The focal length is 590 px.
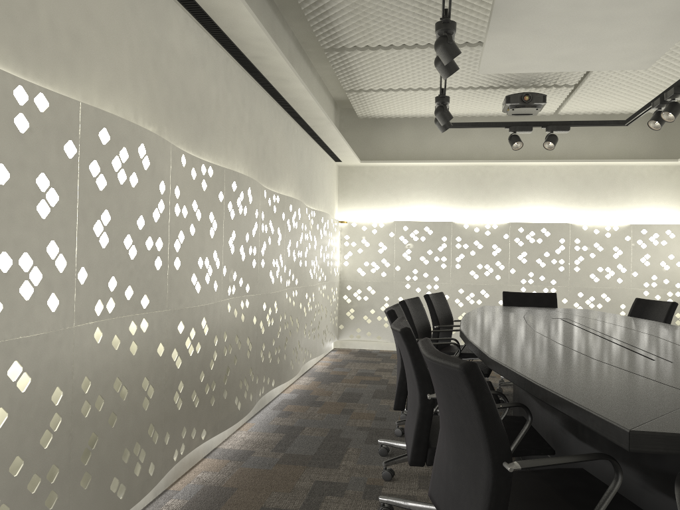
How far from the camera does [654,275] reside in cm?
603

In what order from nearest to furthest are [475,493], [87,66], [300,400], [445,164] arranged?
[475,493], [87,66], [300,400], [445,164]

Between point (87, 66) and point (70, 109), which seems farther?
point (87, 66)

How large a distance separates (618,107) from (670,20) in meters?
3.02

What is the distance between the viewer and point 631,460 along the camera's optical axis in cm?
164

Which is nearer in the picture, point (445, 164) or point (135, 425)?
point (135, 425)

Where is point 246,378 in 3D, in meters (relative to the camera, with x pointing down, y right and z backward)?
(0.68, -0.52, -3.26)

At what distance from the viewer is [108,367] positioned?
6.25 ft

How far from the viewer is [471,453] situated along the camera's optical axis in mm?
1333

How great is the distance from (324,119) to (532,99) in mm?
1752

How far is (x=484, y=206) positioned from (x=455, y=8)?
3.08m

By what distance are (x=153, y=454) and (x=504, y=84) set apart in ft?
13.5

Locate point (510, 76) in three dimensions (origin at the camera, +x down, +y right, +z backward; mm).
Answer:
(-1444, 1374, -4751)

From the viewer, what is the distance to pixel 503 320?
10.8 feet

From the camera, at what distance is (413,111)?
19.5ft

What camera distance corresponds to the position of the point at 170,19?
7.86ft

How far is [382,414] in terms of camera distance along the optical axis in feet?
12.3

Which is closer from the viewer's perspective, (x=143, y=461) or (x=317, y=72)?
(x=143, y=461)

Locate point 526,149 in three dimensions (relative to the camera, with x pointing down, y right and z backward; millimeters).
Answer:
(-1116, 1983, -6246)

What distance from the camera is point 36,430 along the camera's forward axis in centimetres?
154

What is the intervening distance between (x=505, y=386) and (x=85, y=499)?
3.58 metres

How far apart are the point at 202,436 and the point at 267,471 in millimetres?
380

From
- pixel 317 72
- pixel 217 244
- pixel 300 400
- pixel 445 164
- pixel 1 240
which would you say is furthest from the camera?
pixel 445 164
